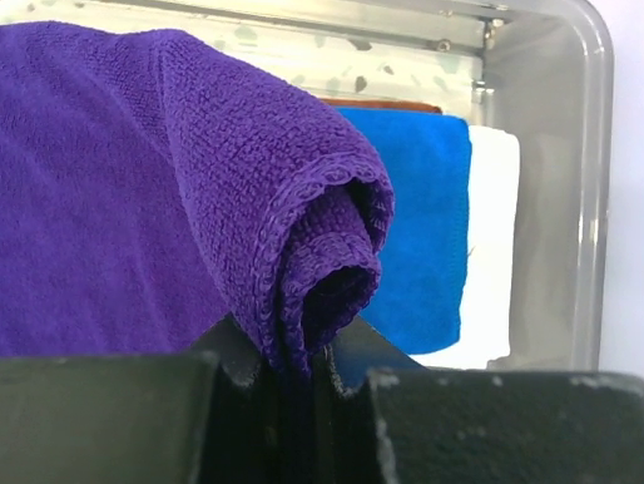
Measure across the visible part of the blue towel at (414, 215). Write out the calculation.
Real span ~ 14.9 cm
Edges: (404, 111), (429, 351)
Apparent span = sqrt((429 - 404)**2 + (351 - 111)**2) = 241 px
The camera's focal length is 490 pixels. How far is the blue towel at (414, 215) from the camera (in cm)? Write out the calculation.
Depth = focal length * real span / apparent span = 490 * 14.9 / 241 = 30.3 cm
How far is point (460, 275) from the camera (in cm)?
31.3
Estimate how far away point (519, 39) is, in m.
0.375
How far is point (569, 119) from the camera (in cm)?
33.1
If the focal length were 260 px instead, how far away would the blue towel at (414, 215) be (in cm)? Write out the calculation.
Depth = focal length * real span / apparent span = 260 * 14.9 / 241 = 16.1 cm
